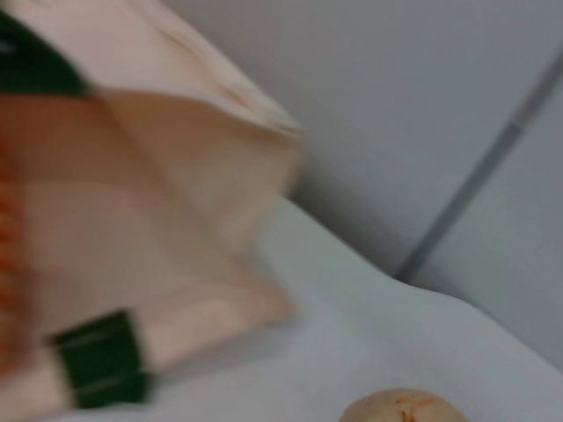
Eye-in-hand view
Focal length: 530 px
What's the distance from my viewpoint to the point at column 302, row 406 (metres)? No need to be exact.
About 0.26 metres from the camera.
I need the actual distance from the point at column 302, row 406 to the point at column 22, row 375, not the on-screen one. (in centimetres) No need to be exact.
Roughly 13 centimetres in a straight line.
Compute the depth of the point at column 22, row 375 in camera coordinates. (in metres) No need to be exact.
0.24 metres, roughly.
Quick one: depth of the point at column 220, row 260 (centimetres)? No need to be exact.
About 30 centimetres from the camera.
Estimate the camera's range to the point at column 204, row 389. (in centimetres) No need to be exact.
Its depth is about 25 centimetres.
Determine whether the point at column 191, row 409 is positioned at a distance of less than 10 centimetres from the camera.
No
